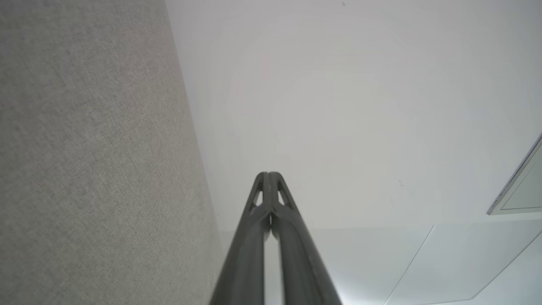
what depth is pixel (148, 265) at Close to 22.6 cm.
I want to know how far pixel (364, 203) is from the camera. It's about 67.8 cm away.
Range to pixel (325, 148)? Looks like 58.6 cm.
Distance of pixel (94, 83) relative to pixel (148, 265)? They're about 19.4 cm apart.
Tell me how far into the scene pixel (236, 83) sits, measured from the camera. Estimated at 50.7 cm.
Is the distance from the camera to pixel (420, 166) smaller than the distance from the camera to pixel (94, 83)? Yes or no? no
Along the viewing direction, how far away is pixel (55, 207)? It's about 13.4 cm away.
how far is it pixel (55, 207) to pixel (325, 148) Approximately 54.4 cm.
